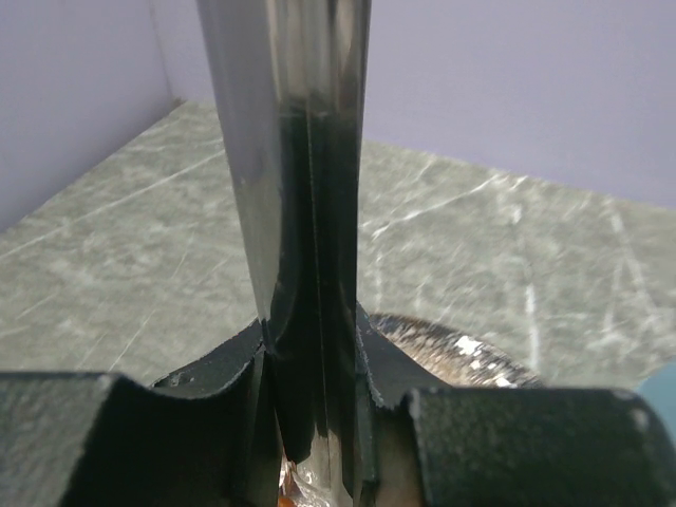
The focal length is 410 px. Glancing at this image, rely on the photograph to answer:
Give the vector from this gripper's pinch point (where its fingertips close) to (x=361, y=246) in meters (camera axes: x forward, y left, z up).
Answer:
(0.229, -0.029, 0.026)

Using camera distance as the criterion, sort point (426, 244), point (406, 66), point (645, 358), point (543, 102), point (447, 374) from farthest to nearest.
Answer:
point (406, 66), point (543, 102), point (426, 244), point (645, 358), point (447, 374)

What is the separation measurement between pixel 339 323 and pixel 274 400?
0.071 ft

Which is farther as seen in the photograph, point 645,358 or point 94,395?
point 645,358

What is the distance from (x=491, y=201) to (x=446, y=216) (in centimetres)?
5.8

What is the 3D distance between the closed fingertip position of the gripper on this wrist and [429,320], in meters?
0.195

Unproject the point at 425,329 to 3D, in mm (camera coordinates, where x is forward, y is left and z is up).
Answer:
(296, -63, -52)

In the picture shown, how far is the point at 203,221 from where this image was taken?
0.397 m

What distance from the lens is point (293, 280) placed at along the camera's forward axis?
79mm

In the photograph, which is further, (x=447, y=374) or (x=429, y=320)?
(x=429, y=320)

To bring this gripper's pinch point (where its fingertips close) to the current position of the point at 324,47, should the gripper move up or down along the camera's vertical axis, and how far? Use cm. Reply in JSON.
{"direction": "up", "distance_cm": 4.8}

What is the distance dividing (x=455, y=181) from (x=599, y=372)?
235 mm

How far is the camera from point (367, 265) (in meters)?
0.363

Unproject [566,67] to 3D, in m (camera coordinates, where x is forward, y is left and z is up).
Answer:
(0.388, -0.218, 0.179)

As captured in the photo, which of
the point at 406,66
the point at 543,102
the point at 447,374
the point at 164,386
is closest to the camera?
the point at 164,386

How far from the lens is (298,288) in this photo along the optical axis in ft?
0.262

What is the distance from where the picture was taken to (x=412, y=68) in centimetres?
44.1

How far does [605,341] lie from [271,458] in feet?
1.053

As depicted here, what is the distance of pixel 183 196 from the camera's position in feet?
1.381

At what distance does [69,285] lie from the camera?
0.338 meters

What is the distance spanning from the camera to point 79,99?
0.452m

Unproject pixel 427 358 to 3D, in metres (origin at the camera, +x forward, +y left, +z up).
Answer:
(0.288, -0.063, -0.071)

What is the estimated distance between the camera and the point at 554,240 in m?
0.392

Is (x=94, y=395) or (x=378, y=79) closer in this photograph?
(x=94, y=395)

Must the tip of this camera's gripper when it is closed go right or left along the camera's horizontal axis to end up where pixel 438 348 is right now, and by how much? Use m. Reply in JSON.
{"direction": "right", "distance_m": 0.078}

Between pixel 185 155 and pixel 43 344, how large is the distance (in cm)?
25.3

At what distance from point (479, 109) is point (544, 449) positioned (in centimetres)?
46.7
